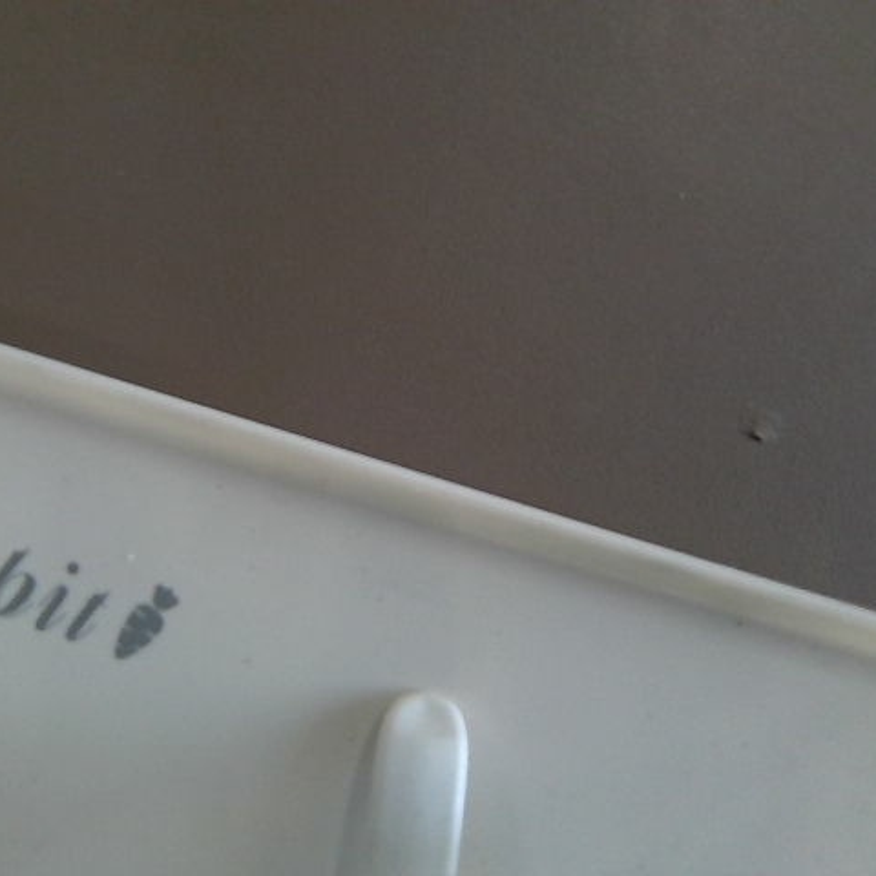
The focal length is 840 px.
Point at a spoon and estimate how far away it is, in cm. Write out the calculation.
Location: (420, 782)
Edges: (357, 780), (466, 795)
Span in the image = √((466 − 357)² + (795 − 780)²) = 110 px
True span ≈ 2.1 cm
Distance = focal length × true span ÷ span in the image = 840 × 2.1 ÷ 110 = 16.0 cm
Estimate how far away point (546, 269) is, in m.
0.170
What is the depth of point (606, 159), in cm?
16.9
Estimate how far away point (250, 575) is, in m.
0.170
